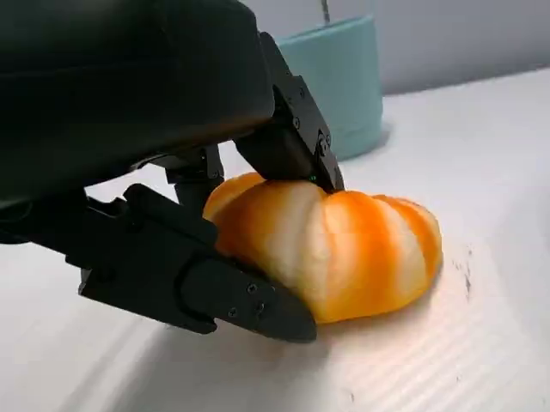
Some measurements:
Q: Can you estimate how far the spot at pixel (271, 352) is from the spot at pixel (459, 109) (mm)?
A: about 295 mm
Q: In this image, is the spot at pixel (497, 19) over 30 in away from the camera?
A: no
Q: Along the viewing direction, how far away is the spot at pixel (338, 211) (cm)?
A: about 13.1 cm
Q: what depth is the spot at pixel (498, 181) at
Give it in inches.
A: about 8.0 in
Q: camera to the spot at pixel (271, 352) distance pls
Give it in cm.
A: about 14.8 cm
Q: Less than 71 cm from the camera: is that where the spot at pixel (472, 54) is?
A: yes
